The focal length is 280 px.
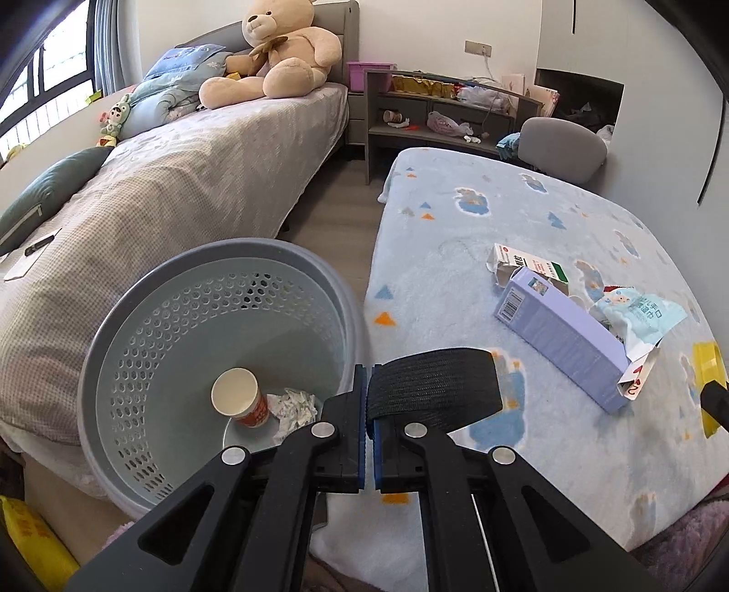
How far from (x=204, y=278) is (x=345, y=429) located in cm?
25.8

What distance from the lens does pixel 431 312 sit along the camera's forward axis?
232 millimetres

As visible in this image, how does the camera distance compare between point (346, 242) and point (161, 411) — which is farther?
point (346, 242)

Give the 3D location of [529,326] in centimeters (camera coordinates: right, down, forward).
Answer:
(13.4, 1.2, 20.2)

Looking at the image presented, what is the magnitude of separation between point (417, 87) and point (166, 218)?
1576 mm

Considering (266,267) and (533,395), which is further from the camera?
(266,267)

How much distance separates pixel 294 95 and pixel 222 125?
0.511 metres

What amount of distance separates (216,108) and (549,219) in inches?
53.64

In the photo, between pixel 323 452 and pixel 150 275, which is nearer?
pixel 323 452

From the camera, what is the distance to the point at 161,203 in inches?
15.06

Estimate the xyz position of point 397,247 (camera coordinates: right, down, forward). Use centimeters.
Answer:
(3.2, -6.6, 28.5)

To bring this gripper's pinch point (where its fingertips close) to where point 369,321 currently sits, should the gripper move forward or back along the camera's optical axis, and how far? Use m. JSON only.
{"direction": "forward", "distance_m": 0.094}

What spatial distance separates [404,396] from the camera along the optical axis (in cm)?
9.1

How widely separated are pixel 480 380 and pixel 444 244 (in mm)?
228

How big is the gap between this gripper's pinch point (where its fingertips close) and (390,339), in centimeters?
8.5

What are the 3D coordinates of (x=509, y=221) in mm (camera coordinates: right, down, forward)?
(198, -124, 337)

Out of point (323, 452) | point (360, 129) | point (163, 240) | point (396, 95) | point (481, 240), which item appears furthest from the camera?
point (360, 129)

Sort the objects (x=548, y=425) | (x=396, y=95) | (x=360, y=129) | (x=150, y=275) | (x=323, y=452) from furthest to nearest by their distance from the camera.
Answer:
(x=360, y=129) > (x=396, y=95) > (x=150, y=275) > (x=548, y=425) > (x=323, y=452)

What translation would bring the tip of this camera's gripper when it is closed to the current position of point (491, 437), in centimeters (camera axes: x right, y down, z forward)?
(8.5, 5.1, 3.2)

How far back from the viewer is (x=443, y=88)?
1220 mm

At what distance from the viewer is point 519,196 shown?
0.395 m

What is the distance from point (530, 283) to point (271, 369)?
33.2 centimetres

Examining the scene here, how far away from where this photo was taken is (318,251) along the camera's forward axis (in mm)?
968

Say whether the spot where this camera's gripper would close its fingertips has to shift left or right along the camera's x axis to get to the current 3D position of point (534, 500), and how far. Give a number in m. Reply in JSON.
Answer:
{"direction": "right", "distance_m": 0.043}

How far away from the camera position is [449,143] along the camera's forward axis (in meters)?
1.061

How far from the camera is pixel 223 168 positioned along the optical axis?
0.524 metres

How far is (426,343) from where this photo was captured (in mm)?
211
